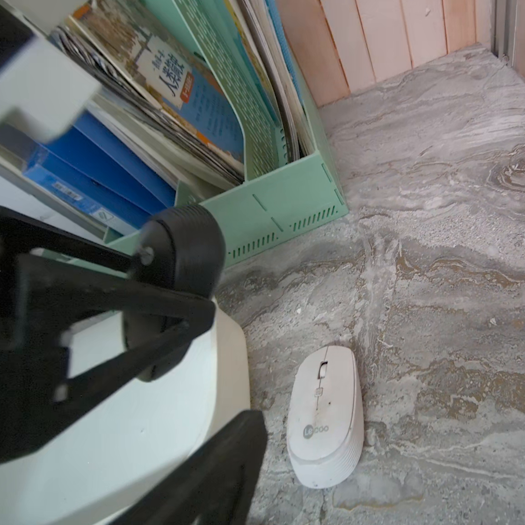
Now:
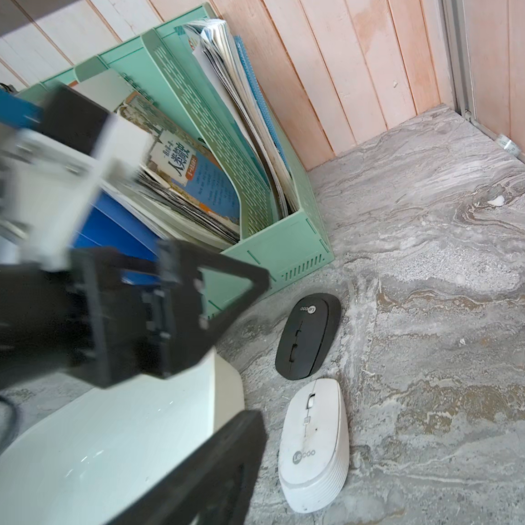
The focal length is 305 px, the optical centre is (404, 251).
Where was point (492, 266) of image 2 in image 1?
out of view
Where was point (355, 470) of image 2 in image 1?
[370, 447]
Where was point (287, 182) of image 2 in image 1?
[300, 119]
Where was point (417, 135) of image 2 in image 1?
[447, 78]
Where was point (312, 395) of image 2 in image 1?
[323, 363]
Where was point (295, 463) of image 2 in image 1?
[306, 438]
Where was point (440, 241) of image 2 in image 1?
[471, 205]
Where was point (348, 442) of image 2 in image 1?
[363, 417]
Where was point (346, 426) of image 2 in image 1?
[360, 400]
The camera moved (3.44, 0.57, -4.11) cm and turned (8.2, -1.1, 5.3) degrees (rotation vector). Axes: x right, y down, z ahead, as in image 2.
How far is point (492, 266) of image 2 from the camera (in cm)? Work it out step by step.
In image 1: out of view, so can't triangulate
Depth ≈ 35.2 cm
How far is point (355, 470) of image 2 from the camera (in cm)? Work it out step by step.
In image 1: (370, 447)
Lens distortion: small, but non-square pixels can throw off triangulation
Depth ≈ 26.6 cm
